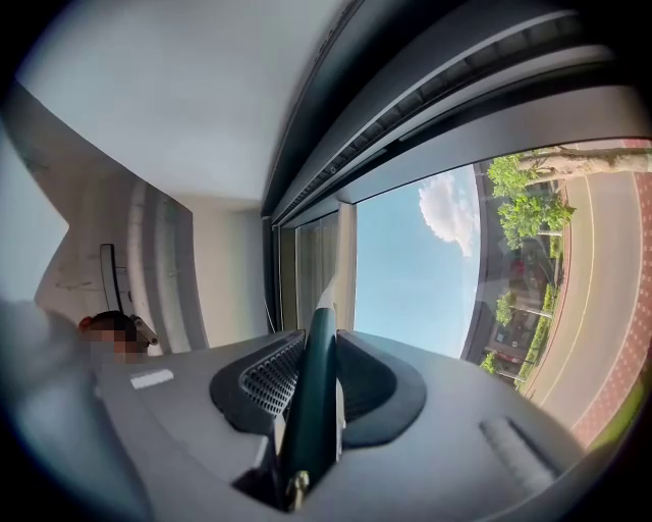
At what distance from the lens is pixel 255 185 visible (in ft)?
0.93

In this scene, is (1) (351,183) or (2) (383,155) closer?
(2) (383,155)

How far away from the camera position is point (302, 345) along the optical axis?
95 millimetres

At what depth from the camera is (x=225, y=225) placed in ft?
1.65

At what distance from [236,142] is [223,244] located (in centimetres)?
44.7

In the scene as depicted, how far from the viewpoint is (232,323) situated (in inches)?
20.82

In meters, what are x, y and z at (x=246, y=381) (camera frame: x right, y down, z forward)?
(-0.033, 0.054, 0.052)

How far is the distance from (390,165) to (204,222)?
597mm

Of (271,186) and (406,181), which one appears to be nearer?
(406,181)

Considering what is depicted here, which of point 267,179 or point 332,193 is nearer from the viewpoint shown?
point 332,193

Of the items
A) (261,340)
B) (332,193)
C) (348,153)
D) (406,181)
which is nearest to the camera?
(261,340)

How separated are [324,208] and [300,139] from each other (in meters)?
0.13

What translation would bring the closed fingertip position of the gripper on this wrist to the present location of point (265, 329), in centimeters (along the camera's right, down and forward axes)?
(-22.4, 24.2, 47.6)

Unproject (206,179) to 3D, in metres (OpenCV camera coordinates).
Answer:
(-0.214, -0.145, 0.230)

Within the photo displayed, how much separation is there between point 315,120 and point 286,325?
532 millimetres

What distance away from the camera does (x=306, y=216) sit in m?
0.32

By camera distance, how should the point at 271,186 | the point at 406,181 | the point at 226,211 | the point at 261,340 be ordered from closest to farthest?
the point at 261,340 → the point at 406,181 → the point at 271,186 → the point at 226,211

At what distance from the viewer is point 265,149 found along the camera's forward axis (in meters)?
0.17

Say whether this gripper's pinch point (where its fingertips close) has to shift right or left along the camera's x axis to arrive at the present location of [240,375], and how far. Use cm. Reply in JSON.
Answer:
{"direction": "left", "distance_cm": 2.6}

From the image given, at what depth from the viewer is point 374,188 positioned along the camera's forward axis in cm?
15.4

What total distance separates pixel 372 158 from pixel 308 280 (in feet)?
1.61

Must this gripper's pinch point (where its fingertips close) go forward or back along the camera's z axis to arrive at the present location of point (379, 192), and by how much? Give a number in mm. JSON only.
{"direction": "forward", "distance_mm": 58}

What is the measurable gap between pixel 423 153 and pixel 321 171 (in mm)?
86

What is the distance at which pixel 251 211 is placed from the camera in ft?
1.74

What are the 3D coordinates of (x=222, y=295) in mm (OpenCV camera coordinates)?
(-368, 138, 510)

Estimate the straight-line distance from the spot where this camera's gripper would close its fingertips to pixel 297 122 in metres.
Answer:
0.17

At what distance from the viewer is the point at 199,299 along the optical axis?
0.47 m
